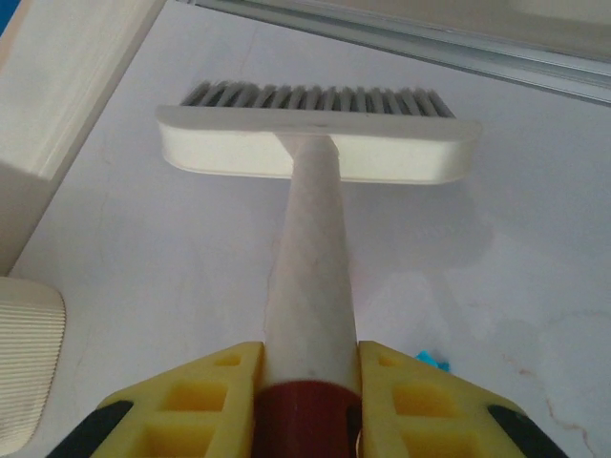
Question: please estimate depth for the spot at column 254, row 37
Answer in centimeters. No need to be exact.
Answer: Its depth is about 43 centimeters.

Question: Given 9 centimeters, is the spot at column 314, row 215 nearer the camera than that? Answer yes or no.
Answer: no

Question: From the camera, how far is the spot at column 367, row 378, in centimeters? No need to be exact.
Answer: About 8 centimeters.

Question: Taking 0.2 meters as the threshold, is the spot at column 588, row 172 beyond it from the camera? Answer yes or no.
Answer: yes

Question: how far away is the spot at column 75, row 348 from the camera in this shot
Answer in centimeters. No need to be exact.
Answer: Roughly 44 centimeters from the viewpoint.

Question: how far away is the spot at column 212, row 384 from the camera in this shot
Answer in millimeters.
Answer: Roughly 74 millimeters.

